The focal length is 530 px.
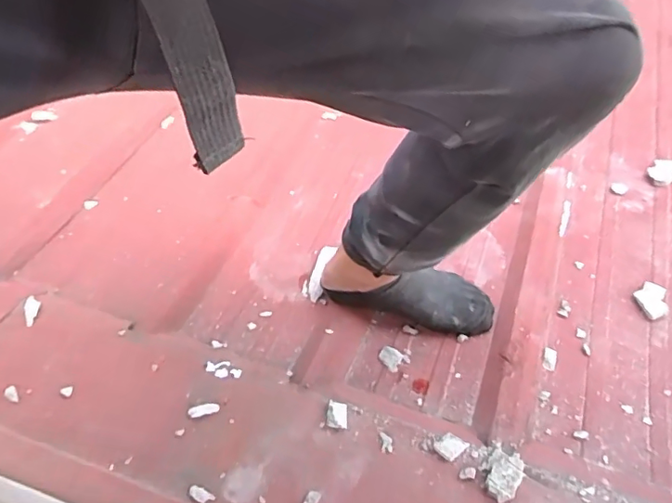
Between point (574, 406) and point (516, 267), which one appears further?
point (516, 267)

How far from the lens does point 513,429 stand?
633mm

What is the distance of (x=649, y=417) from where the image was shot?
657 mm

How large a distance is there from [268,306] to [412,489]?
1.149 feet

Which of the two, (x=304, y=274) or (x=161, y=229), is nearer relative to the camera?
(x=304, y=274)

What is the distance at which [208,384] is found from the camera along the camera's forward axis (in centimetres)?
67.9

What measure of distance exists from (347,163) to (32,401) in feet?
2.08

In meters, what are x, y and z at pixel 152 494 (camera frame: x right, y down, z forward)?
(-0.202, 0.268, 0.591)

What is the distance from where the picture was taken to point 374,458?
2.000ft

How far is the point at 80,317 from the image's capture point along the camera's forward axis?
0.78 m

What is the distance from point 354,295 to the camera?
30.47 inches

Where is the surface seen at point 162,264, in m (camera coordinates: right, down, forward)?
(-0.286, 0.021, 0.894)

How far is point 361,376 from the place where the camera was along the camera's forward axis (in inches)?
28.54

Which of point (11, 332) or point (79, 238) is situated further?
point (79, 238)

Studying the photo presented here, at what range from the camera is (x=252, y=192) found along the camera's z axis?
1.00 meters

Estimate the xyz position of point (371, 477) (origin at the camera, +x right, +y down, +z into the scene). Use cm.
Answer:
(4.1, 25.6, 59.5)

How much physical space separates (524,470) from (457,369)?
0.16 m

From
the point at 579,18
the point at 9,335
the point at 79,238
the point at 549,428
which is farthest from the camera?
the point at 79,238

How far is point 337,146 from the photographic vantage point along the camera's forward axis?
1040mm

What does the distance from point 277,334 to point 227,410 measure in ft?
0.51

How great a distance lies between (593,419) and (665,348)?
17.6 cm

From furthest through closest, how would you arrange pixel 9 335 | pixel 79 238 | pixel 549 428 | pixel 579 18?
1. pixel 79 238
2. pixel 9 335
3. pixel 549 428
4. pixel 579 18

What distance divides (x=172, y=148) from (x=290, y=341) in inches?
20.19
